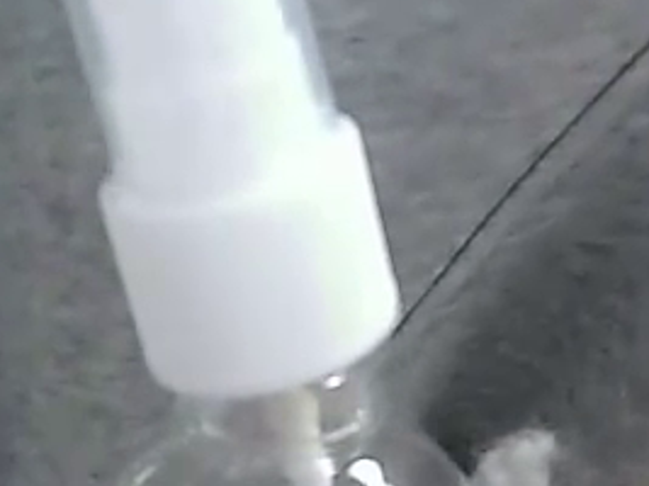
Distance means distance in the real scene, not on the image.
Please compute the straight-line distance between the spot at x=584, y=127 and the spot at x=416, y=57.
Answer:
about 1.3 inches
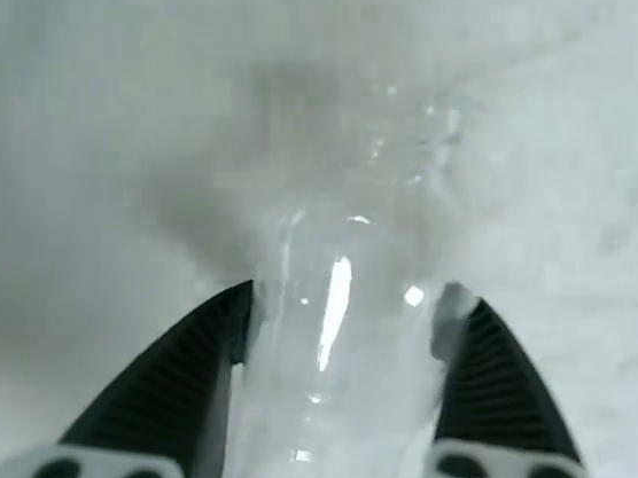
Please compute the straight-line distance between the spot at x=48, y=161 and the spot at x=273, y=173.
Answer:
about 2.0 inches
